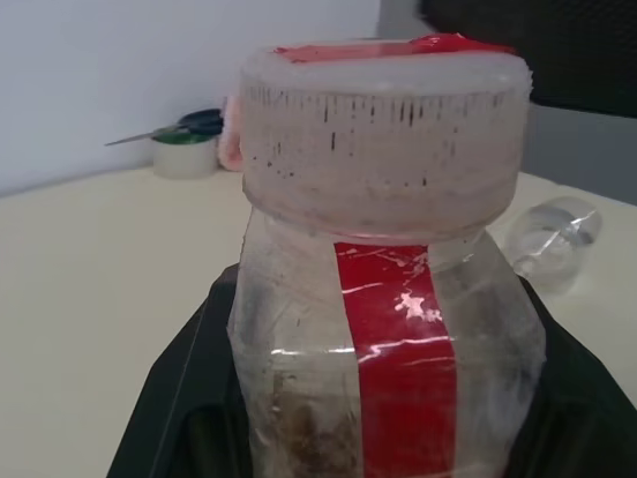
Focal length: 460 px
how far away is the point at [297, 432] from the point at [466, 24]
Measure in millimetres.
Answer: 67 mm
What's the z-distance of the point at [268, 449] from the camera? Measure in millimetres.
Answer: 63 mm
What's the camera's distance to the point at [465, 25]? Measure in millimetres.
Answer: 73 mm
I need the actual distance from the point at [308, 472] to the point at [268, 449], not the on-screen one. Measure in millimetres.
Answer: 6 mm
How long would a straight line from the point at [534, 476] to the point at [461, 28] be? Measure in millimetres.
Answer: 68 mm
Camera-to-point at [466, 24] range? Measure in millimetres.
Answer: 73 mm
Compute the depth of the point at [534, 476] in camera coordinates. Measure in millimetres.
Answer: 62 mm
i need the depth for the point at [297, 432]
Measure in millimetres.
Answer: 61 mm
